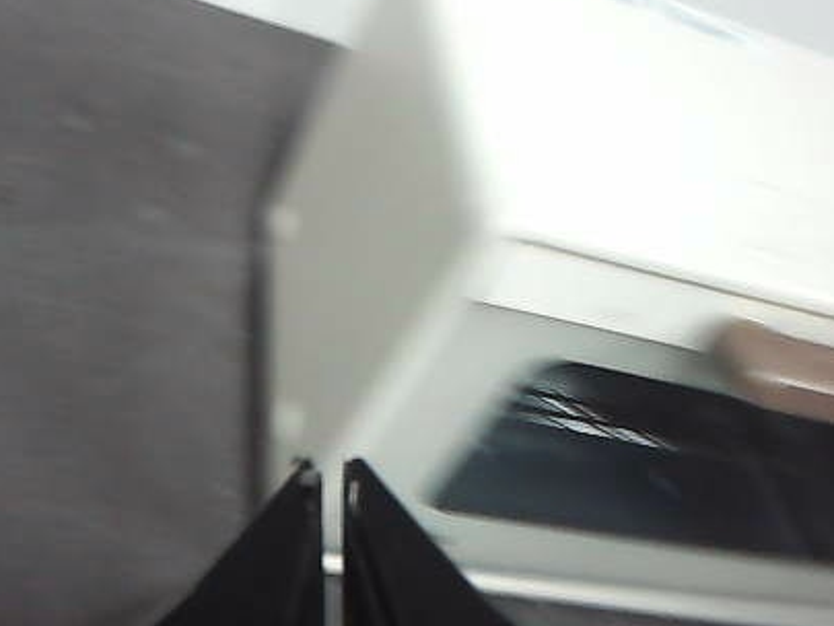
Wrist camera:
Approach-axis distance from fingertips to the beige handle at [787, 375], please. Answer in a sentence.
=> I'd say 0.12 m.
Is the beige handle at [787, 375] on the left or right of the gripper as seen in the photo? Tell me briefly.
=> Should be right.
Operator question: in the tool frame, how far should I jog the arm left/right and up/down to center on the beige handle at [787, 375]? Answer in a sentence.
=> Move the gripper 0.12 m to the right and 0.05 m down.
